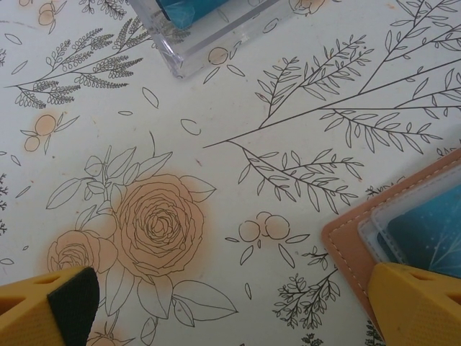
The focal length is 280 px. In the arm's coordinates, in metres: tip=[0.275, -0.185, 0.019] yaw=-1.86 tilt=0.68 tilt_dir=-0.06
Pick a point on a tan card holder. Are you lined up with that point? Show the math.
Tan card holder: pixel (344, 245)
Going straight down, the gripper lands at: (240, 273)
Error right in the picture ≈ 0.038 m
Error up in the picture ≈ 0.010 m
Picture right, in the arm's axes = (cos(yaw), sin(yaw)) = (cos(-1.86), sin(-1.86)) = (-0.285, -0.958)
Picture up, in the arm's axes = (-sin(yaw), cos(yaw)) = (0.958, -0.285)
Move = error right * picture right + error up * picture up = 0.038 * (-0.285, -0.958) + 0.010 * (0.958, -0.285) = (-0.001, -0.039) m
Goal = tip + move = (0.275, -0.185) + (-0.001, -0.039) = (0.274, -0.224) m
Distance to move = sqrt((-0.001)^2 + (-0.039)^2) = 0.039 m
Lined up (within 0.02 m)? 0.039 >= 0.02, so no
